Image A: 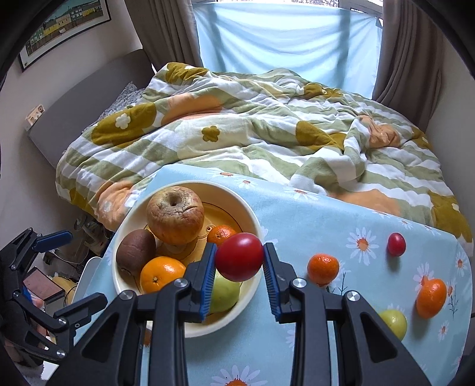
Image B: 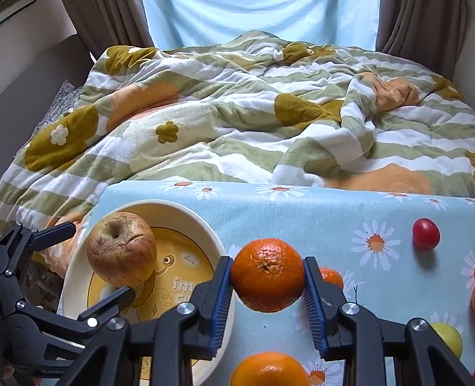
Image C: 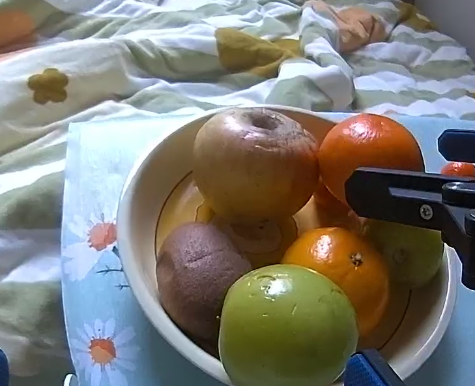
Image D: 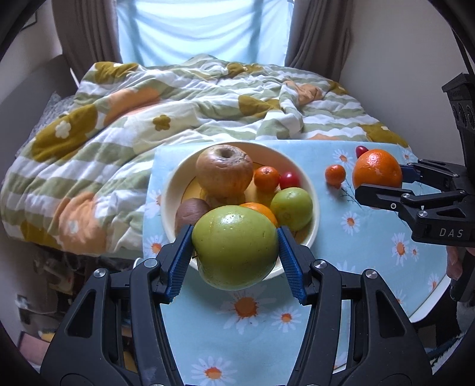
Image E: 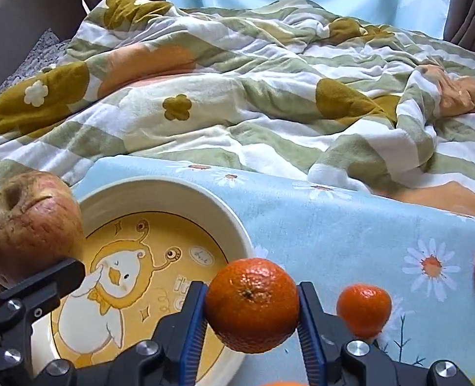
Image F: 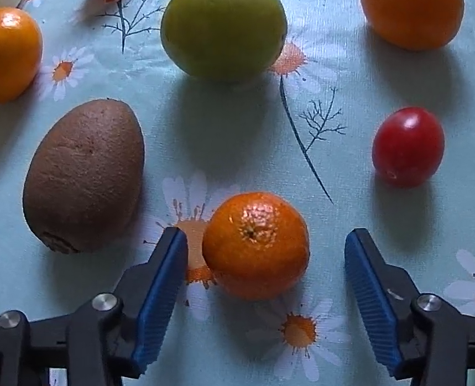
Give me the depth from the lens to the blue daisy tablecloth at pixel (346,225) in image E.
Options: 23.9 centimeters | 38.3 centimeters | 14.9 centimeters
23.9 centimeters
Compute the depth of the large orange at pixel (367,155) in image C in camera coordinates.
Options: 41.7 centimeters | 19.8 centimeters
19.8 centimeters
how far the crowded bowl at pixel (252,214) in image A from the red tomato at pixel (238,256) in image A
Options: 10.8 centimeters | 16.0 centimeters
10.8 centimeters
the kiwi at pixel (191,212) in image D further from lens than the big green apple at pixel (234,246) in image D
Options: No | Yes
Yes
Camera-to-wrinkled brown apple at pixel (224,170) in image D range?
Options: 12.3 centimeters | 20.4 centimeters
20.4 centimeters
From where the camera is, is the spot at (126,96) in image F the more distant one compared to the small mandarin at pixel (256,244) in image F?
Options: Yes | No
Yes
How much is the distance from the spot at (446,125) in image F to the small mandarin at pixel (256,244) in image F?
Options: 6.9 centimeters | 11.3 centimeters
11.3 centimeters
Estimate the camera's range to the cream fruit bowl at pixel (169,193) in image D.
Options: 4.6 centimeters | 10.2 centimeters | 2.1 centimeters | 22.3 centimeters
22.3 centimeters
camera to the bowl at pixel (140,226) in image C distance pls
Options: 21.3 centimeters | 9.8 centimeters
21.3 centimeters
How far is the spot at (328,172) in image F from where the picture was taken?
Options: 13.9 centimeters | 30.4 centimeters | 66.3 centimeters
13.9 centimeters
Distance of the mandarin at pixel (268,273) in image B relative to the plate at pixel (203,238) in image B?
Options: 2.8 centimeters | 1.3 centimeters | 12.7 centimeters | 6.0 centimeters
12.7 centimeters
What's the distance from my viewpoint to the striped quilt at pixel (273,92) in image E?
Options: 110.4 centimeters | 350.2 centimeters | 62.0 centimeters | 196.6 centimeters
62.0 centimeters
